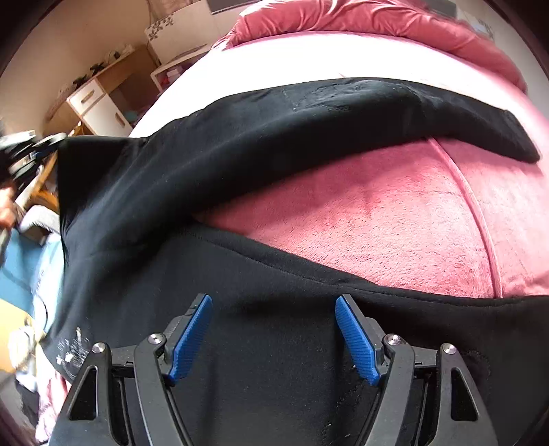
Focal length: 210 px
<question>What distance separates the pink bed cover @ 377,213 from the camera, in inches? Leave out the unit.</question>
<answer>6.0</answer>
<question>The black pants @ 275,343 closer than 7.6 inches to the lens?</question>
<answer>Yes.</answer>
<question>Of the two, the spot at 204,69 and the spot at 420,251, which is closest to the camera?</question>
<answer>spot at 420,251</answer>
